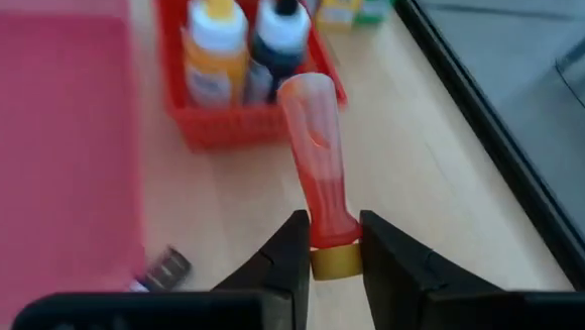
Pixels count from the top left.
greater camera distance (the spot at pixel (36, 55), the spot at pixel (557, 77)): The spot at pixel (557, 77)
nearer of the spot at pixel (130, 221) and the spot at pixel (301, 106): The spot at pixel (301, 106)
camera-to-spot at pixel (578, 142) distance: 1.8 metres
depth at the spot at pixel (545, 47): 2.3 metres
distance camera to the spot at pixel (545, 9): 2.6 metres
